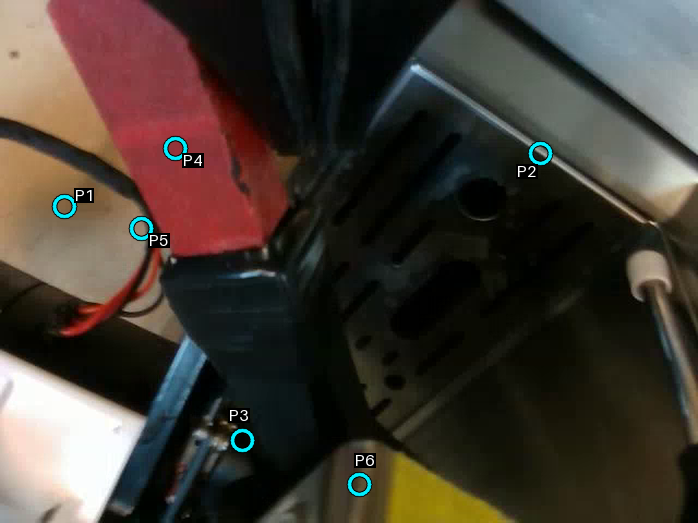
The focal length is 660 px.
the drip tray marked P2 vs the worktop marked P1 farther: worktop
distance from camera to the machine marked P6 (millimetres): 87
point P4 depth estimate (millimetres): 97
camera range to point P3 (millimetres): 169
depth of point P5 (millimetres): 380
